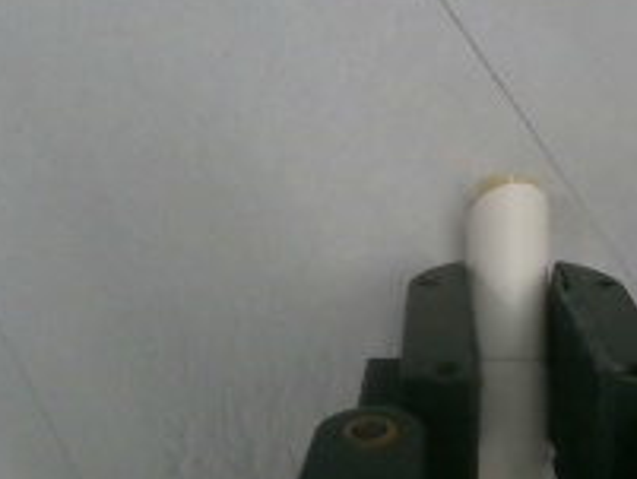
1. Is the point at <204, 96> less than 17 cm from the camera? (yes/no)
yes
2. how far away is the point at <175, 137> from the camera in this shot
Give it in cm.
12.5
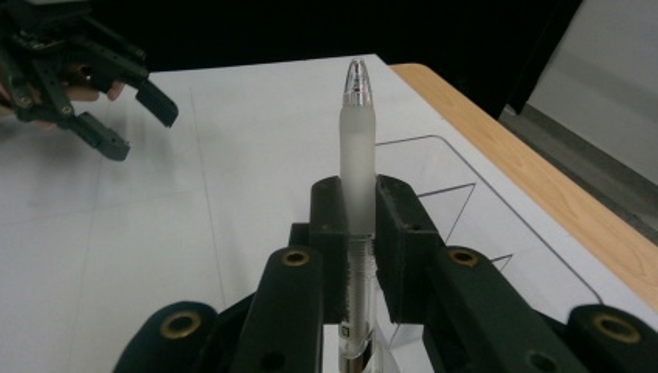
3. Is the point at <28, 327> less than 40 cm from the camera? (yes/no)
yes
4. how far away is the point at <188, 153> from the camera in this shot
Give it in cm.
34.6
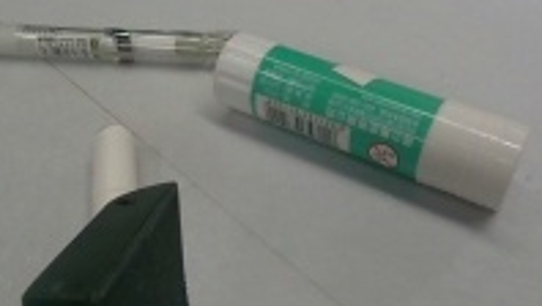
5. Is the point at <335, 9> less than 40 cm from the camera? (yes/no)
yes
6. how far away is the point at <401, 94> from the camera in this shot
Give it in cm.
17.3
